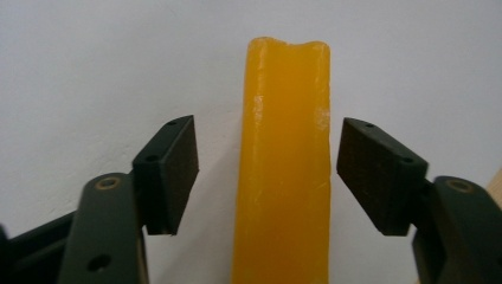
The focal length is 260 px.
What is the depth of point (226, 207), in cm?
14.0
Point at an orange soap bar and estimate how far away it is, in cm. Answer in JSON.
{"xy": [281, 239], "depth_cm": 8.4}
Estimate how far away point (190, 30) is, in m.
0.16
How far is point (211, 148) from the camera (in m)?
0.15
